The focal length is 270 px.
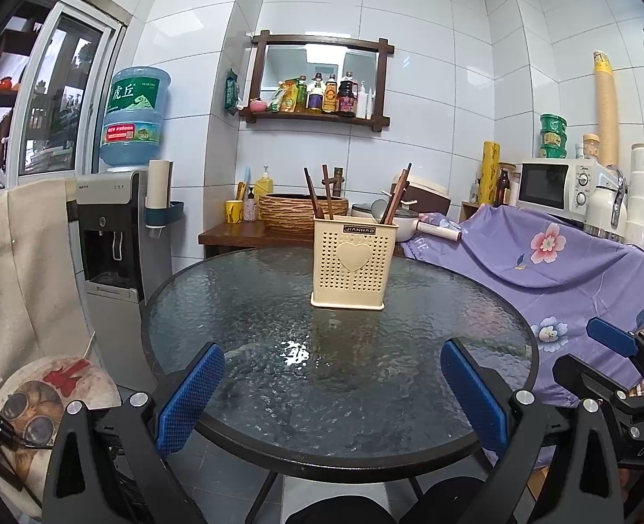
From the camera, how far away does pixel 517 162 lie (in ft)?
3.573

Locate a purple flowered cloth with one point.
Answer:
(575, 268)

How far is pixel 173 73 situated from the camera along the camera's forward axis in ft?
2.687

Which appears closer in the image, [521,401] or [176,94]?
[521,401]

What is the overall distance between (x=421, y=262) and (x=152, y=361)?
0.763m

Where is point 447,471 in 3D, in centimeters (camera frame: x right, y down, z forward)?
(45.2, 77.2, 69.0)

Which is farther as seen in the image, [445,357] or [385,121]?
[385,121]

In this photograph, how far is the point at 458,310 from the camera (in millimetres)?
490

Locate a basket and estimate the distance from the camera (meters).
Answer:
(302, 213), 0.986 meters

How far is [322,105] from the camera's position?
118.0 centimetres

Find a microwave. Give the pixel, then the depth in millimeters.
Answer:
(553, 184), 763 millimeters

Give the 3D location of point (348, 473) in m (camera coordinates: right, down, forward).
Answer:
(0.020, 0.177, 0.175)

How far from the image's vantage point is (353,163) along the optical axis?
1.346 metres

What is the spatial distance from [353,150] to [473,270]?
0.860 m

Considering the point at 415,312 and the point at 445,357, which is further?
the point at 415,312

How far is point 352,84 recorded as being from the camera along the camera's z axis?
112.5 cm

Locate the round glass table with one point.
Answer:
(245, 320)

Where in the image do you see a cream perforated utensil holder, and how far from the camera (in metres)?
(354,260), 0.450 metres

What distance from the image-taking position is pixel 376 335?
399 mm

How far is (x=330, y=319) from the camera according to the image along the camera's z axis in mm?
439

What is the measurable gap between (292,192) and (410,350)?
1.169 metres

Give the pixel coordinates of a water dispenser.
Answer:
[113, 232]

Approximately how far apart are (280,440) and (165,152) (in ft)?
3.713
